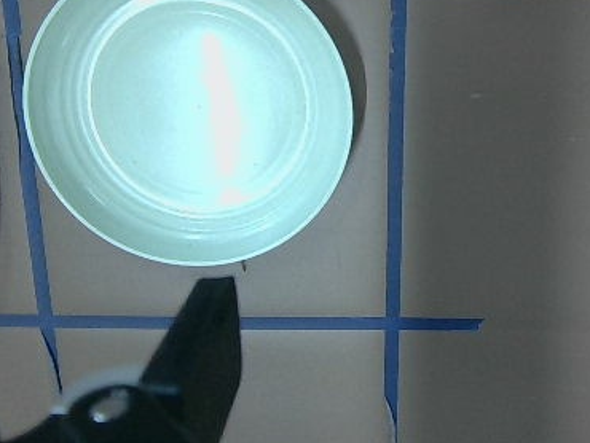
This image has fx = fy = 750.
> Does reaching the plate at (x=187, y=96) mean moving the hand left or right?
left
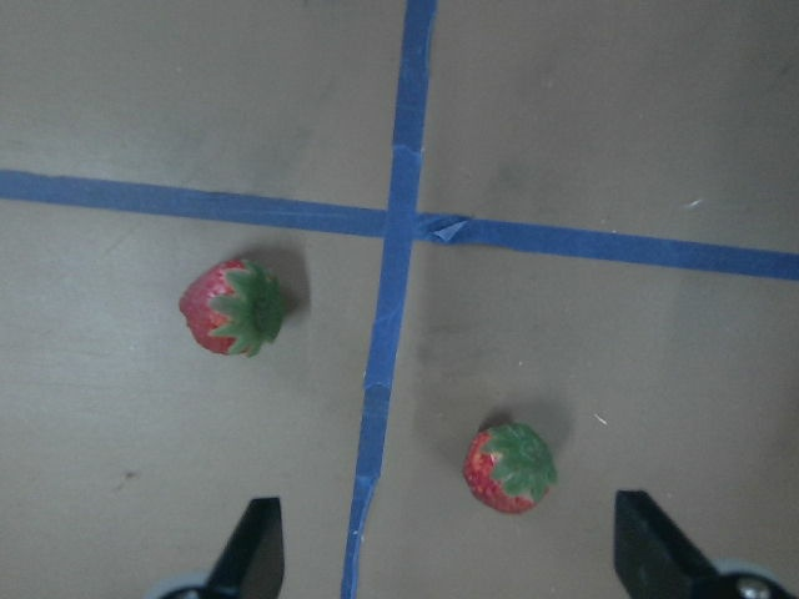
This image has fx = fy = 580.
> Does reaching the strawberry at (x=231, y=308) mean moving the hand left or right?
left
